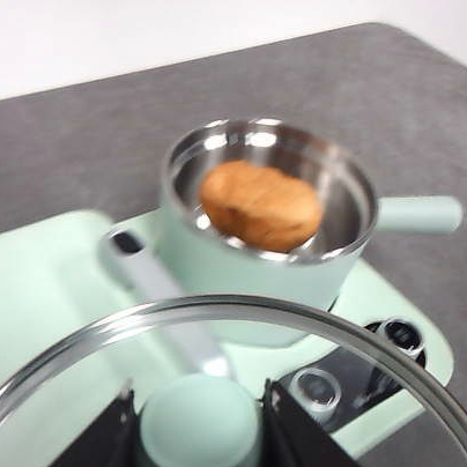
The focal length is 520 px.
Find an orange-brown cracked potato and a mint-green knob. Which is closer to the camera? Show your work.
Orange-brown cracked potato: at (259, 205), depth ≈ 37.5 cm
Mint-green knob: at (198, 453), depth ≈ 10.4 cm
Comparison: 10.4 < 37.5
Closer: mint-green knob
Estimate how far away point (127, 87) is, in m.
0.713
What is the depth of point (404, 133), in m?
0.720
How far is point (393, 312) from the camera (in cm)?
42.0
